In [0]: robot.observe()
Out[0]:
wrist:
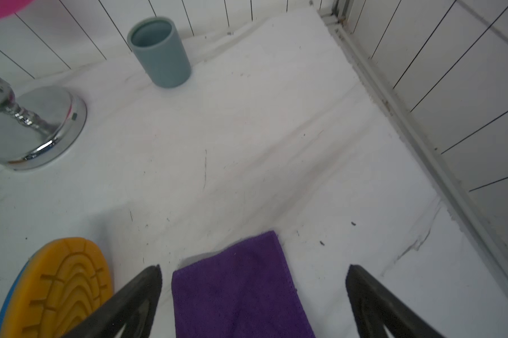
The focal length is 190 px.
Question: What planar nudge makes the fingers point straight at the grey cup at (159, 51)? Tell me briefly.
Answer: The move is 144 mm to the left and 107 mm up.

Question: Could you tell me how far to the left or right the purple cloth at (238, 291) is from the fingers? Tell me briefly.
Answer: About 17 mm to the left, I think.

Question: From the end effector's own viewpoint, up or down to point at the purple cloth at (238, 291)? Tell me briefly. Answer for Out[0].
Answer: Down in the wrist-cam view.

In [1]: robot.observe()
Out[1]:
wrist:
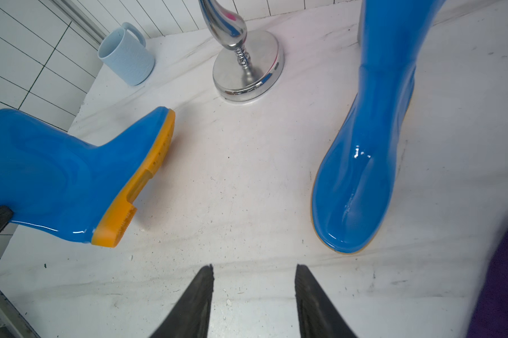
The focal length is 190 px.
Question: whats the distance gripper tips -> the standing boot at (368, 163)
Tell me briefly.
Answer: 164 mm, roughly.

